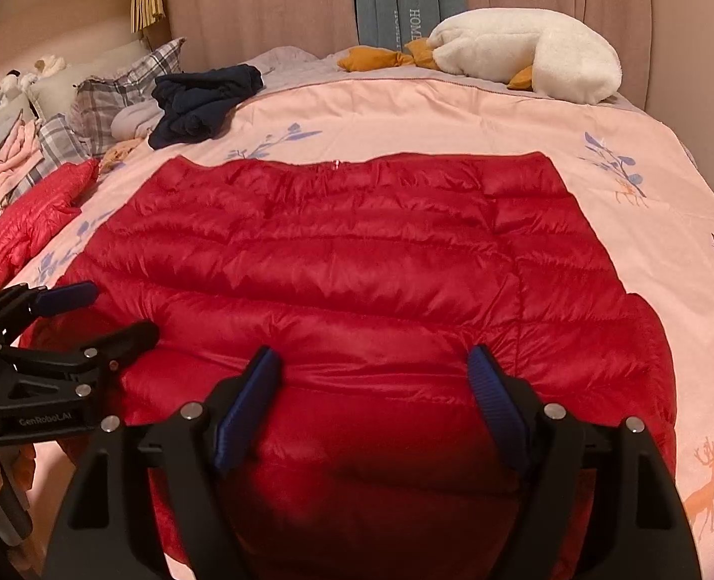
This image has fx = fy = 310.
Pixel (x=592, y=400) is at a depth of 3.4 in.
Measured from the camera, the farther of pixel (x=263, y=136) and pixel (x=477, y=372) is pixel (x=263, y=136).
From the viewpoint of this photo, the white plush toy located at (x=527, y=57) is 17.1 in away.
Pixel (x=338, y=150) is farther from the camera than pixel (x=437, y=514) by 13.2 in.
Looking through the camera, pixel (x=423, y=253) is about 5.0 in away.
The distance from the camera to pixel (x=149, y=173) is 19.9 in.
